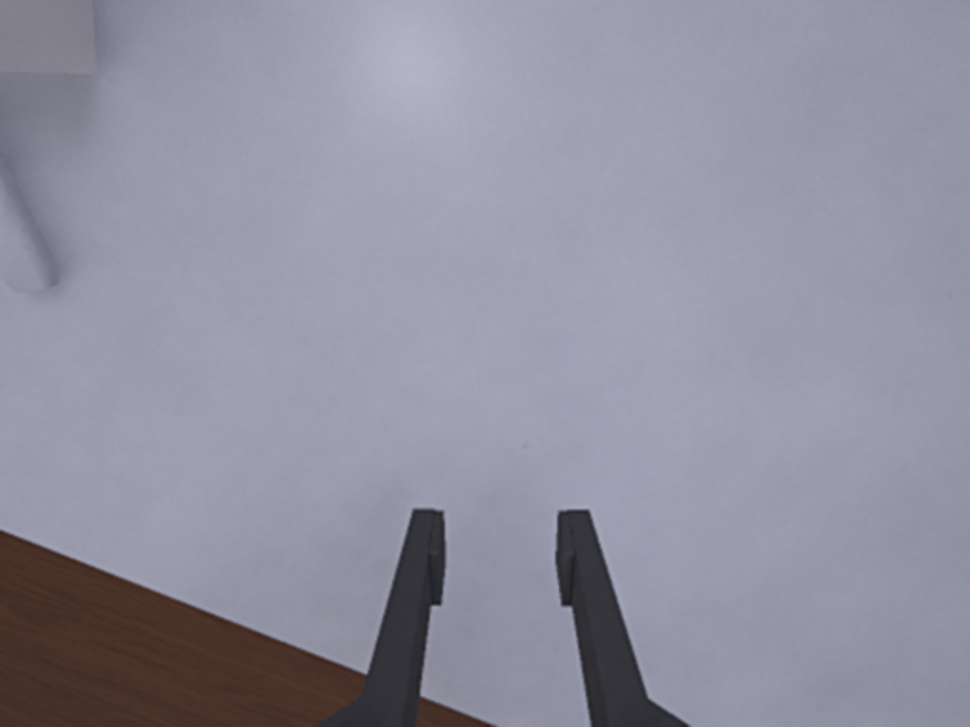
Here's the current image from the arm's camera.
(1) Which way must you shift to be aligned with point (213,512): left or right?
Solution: left
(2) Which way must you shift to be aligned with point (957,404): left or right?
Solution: right
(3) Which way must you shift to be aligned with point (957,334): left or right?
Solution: right
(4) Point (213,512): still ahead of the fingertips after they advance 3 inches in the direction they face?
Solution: no
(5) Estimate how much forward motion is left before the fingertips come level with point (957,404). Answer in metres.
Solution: about 0.063 metres
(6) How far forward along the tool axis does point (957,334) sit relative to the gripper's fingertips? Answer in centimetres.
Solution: about 6.2 centimetres
